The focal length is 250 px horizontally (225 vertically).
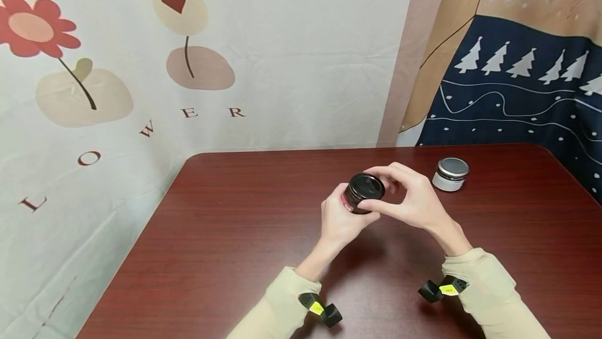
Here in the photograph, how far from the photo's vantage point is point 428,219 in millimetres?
331

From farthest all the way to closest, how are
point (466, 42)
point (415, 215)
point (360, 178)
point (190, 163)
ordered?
point (190, 163)
point (466, 42)
point (360, 178)
point (415, 215)

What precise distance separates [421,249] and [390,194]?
172 millimetres

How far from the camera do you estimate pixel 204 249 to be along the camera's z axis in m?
0.535

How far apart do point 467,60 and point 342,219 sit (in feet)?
1.474

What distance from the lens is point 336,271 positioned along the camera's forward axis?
461mm

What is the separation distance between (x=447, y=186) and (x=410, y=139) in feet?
0.594

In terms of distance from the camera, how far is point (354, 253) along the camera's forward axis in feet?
1.567

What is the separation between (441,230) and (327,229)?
162 mm

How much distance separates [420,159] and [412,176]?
13.80 inches

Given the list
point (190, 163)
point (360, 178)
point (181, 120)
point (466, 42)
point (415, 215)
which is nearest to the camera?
point (415, 215)

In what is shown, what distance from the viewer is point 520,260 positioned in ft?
1.404

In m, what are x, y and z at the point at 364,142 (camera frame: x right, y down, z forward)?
(0.179, -0.084, 0.687)

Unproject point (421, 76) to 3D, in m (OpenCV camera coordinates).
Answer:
(0.262, -0.225, 0.522)

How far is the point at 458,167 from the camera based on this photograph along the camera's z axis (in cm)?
52.4

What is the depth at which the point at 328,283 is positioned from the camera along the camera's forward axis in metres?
0.449

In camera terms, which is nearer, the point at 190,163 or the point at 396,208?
the point at 396,208

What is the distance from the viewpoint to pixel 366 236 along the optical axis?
1.628 ft

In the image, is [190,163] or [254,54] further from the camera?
[190,163]

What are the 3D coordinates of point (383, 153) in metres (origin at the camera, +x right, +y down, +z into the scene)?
(0.242, -0.053, 0.708)

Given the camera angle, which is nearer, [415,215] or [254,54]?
[415,215]

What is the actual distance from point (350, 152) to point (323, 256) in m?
0.436

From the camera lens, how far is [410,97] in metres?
0.561
